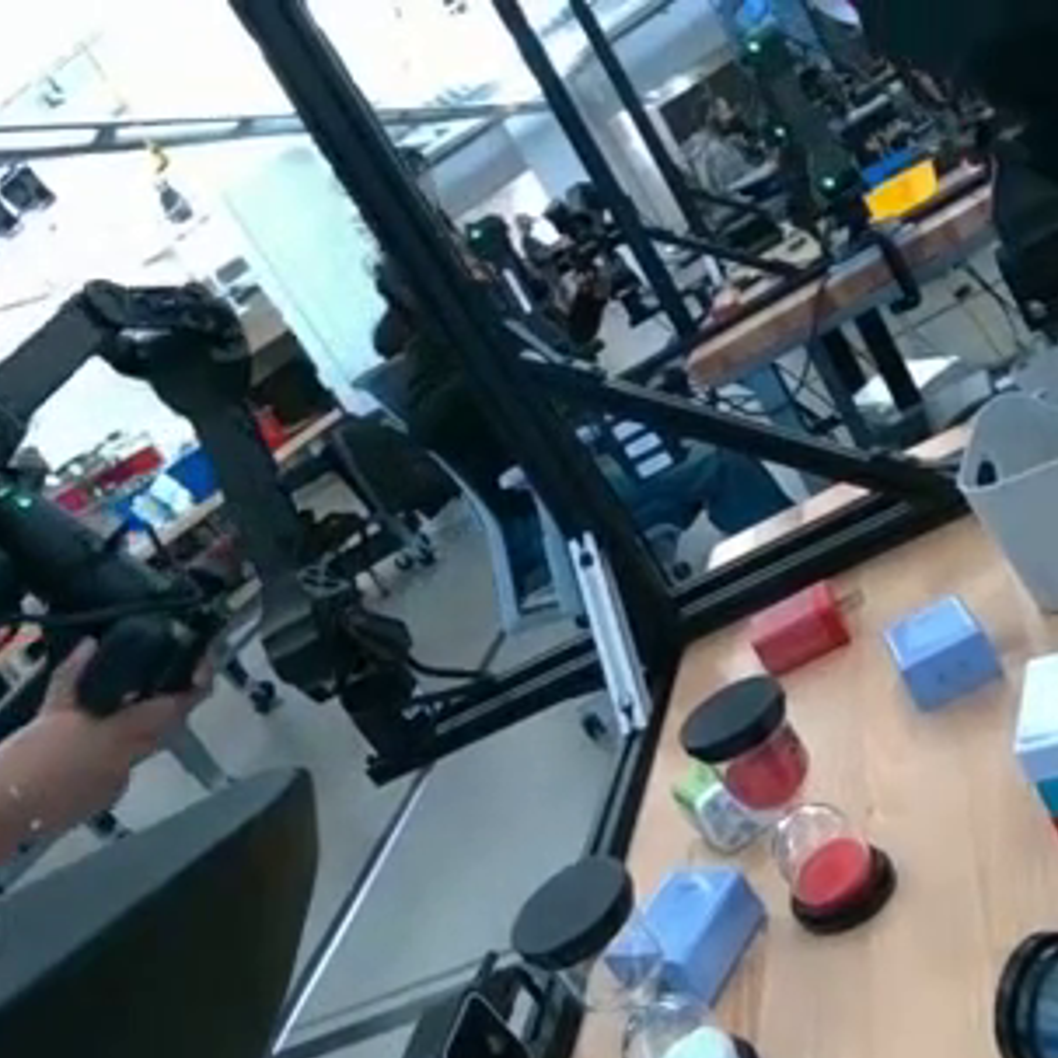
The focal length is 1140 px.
**Which side of the black round cap located at [574, 913] needs a block so the red plug block located at [797, 630] can't slide sideways into it, left or right, from the camera's view?**
right

**From the camera's view, a person staring at the black round cap located at [574, 913] hears 'look at the red plug block located at [797, 630]'. Which way do they turn, right or left?**
right

